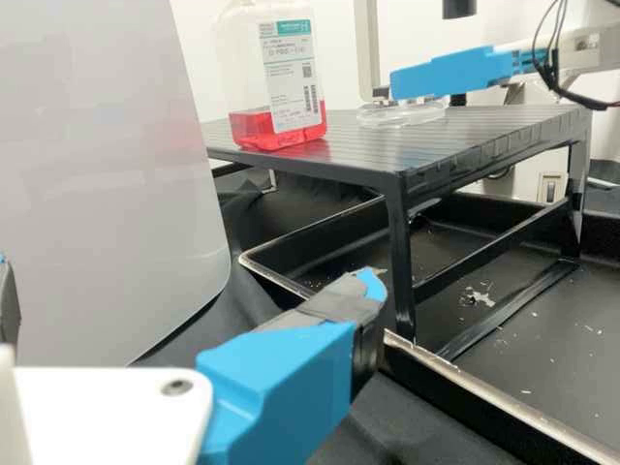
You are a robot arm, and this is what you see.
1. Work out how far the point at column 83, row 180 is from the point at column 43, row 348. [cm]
11.4
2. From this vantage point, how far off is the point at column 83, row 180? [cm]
29.7
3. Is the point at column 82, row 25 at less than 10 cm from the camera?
no
